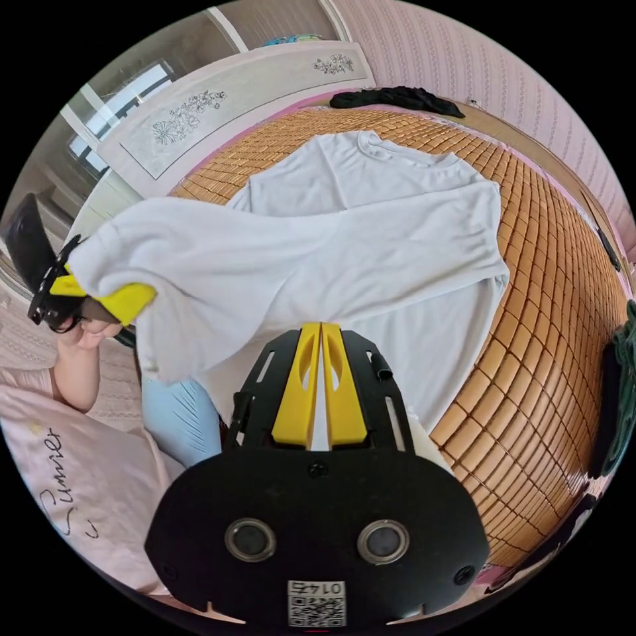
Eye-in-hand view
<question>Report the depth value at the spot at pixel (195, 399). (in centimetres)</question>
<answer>About 31.6 centimetres.</answer>
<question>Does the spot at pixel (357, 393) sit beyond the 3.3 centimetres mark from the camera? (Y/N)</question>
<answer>Y</answer>
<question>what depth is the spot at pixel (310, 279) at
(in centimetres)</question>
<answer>About 19.9 centimetres from the camera.</answer>
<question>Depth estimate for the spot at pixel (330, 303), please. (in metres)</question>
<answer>0.184 metres or so.</answer>
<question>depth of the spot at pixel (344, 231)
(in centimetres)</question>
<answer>About 20.9 centimetres.</answer>
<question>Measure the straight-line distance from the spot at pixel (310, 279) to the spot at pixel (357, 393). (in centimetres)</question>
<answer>About 15.0 centimetres apart.</answer>
